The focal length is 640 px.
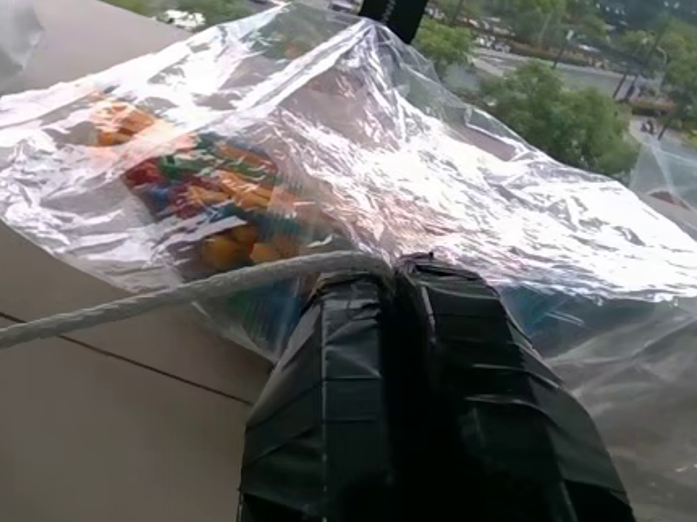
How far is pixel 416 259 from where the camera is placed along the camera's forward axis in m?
0.088

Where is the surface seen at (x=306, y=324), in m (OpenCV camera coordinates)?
(-0.005, 0.008, 0.081)

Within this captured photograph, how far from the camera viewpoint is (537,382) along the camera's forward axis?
2.68 inches

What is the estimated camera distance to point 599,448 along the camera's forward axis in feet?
0.214

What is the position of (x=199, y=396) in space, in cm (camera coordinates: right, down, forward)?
(-5.2, 4.7, 22.6)

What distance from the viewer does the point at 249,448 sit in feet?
0.214

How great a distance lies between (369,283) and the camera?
8.8 cm

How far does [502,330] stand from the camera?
2.88 inches

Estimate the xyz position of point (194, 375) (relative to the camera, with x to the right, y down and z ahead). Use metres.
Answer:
(-0.055, 0.041, 0.231)

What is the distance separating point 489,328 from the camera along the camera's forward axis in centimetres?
7.3

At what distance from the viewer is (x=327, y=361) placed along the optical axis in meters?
0.069

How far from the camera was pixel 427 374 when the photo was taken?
0.069 meters
